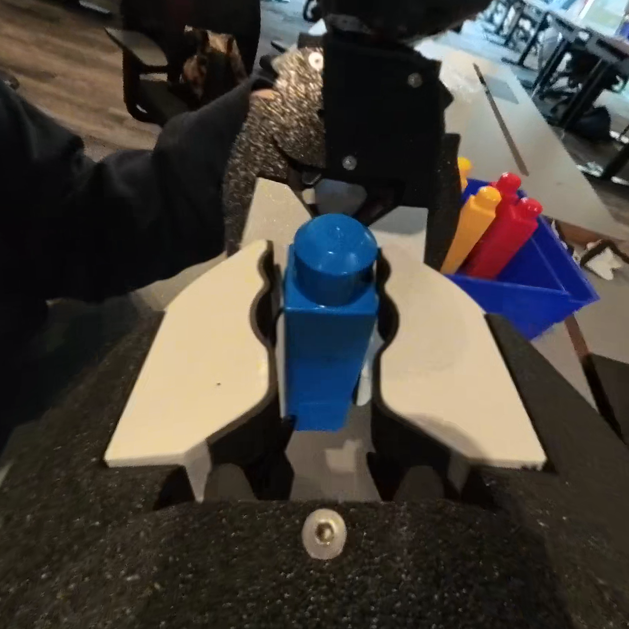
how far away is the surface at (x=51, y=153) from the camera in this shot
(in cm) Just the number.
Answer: 26.1
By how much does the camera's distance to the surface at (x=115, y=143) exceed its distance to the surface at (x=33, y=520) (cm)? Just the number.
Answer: 160.4
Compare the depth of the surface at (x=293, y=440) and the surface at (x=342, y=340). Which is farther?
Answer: surface at (x=293, y=440)
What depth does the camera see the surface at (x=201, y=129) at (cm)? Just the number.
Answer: 22.9
